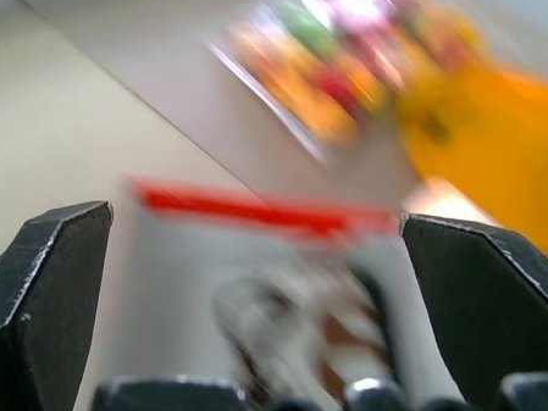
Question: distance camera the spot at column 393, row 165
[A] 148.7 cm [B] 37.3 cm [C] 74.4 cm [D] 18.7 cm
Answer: B

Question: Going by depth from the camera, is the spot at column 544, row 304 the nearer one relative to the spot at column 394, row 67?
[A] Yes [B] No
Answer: A

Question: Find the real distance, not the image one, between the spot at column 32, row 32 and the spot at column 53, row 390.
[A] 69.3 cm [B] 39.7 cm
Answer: B

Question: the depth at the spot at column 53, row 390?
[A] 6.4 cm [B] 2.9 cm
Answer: A

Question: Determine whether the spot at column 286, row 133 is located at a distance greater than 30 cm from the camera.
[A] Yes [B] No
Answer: A

